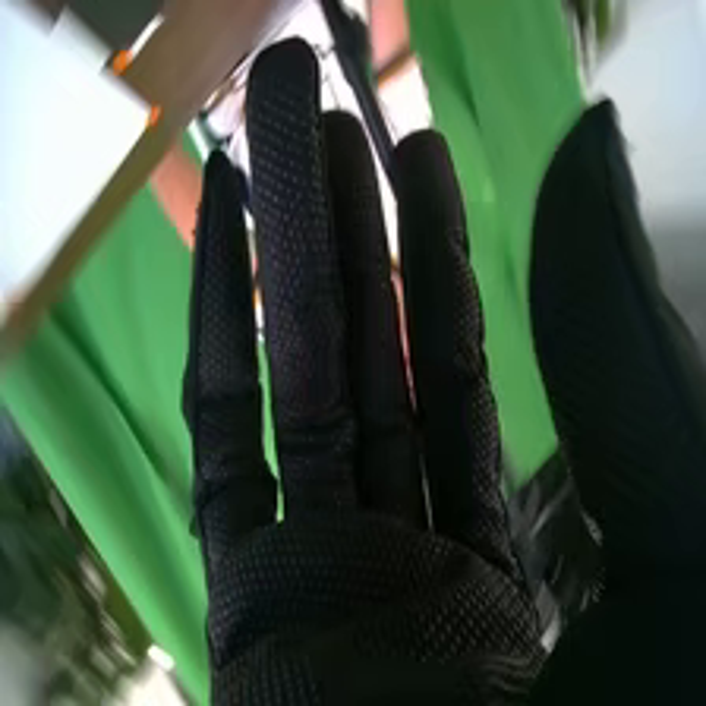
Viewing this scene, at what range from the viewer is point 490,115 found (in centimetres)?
90.7

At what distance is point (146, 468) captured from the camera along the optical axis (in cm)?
120.5

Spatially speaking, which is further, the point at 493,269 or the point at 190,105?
the point at 493,269

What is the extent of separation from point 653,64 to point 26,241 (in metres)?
3.56

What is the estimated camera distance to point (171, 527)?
4.034 ft

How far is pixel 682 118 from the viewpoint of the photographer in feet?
8.43

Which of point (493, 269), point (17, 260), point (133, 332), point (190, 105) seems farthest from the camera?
point (133, 332)

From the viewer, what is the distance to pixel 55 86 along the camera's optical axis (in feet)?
0.67

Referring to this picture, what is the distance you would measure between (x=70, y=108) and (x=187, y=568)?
3.987 feet

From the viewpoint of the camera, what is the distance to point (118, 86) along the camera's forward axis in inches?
9.56

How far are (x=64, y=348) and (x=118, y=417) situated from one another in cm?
19.5

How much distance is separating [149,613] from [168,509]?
209 mm

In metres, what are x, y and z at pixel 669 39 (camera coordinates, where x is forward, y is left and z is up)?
(2.517, -2.227, 1.244)

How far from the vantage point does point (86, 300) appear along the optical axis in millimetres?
1125

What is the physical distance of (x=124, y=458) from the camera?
1.19m

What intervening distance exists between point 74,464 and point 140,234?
470 millimetres

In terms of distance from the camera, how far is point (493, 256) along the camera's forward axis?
92.9cm

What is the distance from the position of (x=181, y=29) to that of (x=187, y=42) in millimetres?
15

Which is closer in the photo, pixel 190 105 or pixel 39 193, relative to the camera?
pixel 39 193

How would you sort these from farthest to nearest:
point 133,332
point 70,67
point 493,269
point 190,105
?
point 133,332 → point 493,269 → point 190,105 → point 70,67

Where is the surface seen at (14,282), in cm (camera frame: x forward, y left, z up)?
(28.3, 27.4, 3.1)

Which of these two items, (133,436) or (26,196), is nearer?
(26,196)

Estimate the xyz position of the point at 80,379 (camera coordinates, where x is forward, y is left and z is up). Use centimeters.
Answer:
(113.9, 89.1, -5.3)
